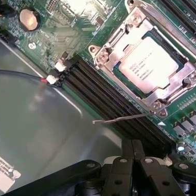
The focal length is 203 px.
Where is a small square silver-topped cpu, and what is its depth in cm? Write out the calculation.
Position in the image: (150, 65)
Opposite edges: (132, 50), (167, 85)
Apparent size = sqrt((167 - 132)^2 + (85 - 50)^2) = 49 px
True size: about 4.5 cm
Depth = focal length * true size / apparent size = 203 * 4.5 / 49 = 18.6 cm
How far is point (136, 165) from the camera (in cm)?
11.7
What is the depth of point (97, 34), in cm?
19.0
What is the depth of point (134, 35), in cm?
17.2
